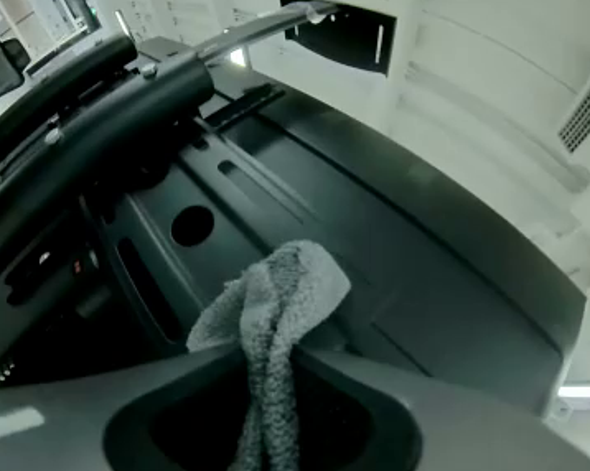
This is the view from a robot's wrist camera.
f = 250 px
**Give the depth of the black panel at (402, 244) relative to the camera. [centimeters]**
23.7 cm, roughly.

**Estimate depth: the cloth at (274, 349). [centimeters]**
9.6 cm, roughly.

**Depth to the point at (244, 298), please. [centimeters]**
It's roughly 11.6 cm from the lens.

